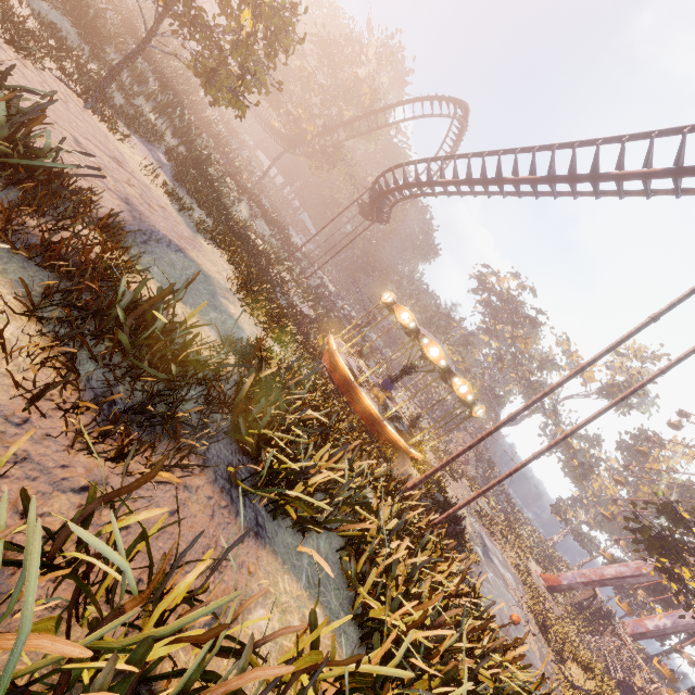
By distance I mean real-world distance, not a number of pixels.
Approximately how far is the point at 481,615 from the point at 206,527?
6.15 m

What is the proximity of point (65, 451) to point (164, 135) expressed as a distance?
15.9 meters

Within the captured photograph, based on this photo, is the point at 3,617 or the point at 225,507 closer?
the point at 3,617

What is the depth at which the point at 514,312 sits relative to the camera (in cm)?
5388

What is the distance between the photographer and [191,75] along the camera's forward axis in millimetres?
34406

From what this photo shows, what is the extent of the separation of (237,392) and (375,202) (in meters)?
23.1

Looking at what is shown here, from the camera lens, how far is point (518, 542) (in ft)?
122

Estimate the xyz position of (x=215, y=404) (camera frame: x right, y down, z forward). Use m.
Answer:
(-2.01, 0.87, 5.29)

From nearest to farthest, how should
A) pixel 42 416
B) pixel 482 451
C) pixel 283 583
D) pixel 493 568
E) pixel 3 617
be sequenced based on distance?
pixel 3 617
pixel 42 416
pixel 283 583
pixel 493 568
pixel 482 451

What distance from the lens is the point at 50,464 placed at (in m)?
2.79

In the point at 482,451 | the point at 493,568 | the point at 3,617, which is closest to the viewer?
the point at 3,617

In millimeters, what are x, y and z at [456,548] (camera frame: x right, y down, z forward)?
(5570, 10280, 17734)

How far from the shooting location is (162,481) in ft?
11.3

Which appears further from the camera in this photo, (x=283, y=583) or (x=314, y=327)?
(x=314, y=327)

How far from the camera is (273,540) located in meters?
4.38

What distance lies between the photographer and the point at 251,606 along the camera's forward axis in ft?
11.4

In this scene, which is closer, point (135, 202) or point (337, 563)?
point (337, 563)

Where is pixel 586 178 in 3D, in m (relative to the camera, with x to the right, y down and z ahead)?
(9.66, -6.81, 14.02)

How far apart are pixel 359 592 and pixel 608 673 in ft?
126

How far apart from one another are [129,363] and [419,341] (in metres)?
11.9

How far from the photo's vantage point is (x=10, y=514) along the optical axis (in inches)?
93.4

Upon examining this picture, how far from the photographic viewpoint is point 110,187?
24.0 feet

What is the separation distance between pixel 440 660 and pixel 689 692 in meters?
26.0
